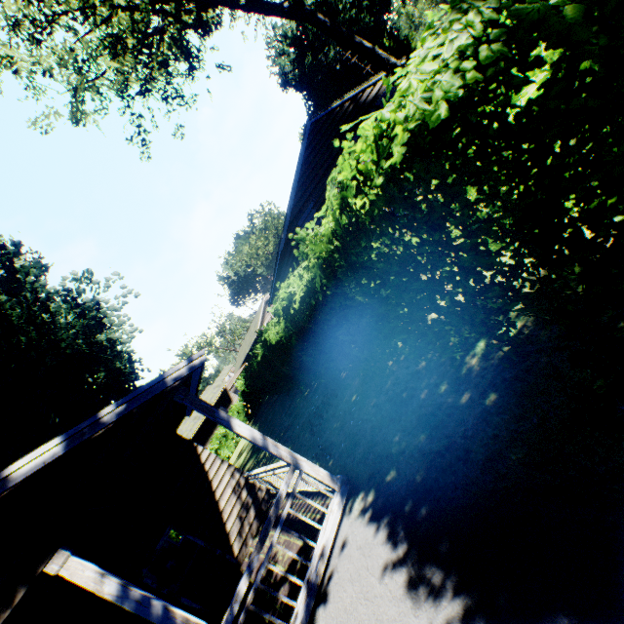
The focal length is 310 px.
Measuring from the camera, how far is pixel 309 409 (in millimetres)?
12016

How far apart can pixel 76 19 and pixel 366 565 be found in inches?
659

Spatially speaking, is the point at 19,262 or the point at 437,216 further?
the point at 19,262

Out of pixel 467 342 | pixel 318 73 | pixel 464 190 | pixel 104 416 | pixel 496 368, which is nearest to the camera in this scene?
pixel 464 190

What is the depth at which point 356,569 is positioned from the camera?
4.36 meters

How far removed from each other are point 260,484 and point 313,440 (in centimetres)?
220

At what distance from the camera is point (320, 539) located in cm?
523

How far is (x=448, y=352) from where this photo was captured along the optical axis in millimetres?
4395

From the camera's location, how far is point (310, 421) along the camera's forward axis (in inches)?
427

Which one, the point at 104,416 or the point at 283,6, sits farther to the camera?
the point at 283,6

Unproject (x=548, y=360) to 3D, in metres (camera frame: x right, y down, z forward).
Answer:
(2.60, 0.53, 3.43)

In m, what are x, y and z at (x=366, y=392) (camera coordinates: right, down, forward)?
(1.34, 1.99, 7.73)

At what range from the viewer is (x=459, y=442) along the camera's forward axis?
155 inches

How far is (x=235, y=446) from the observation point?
3109 cm

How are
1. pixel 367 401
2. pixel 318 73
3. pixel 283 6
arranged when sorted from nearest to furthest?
pixel 367 401
pixel 283 6
pixel 318 73

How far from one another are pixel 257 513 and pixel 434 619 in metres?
7.59

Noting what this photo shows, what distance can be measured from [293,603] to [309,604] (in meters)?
0.26

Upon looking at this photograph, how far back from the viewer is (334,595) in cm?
447

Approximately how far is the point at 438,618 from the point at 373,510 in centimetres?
185

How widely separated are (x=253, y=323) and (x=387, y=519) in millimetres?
47158

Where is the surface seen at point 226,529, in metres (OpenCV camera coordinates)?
(-2.42, 6.18, 8.85)

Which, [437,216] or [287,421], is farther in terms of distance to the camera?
[287,421]

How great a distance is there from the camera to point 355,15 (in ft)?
189
